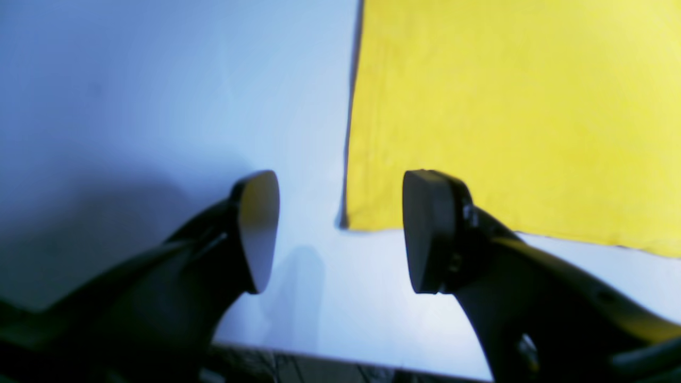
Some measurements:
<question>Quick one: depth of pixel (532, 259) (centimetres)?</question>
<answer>6.4</answer>
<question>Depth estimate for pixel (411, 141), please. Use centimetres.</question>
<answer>21.2</answer>
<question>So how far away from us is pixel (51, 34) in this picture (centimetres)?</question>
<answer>16.4</answer>
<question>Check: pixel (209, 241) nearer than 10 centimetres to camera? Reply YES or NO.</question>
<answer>YES.</answer>
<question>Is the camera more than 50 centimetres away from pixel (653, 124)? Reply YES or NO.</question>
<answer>NO.</answer>
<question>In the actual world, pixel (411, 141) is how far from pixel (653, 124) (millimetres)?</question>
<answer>239</answer>
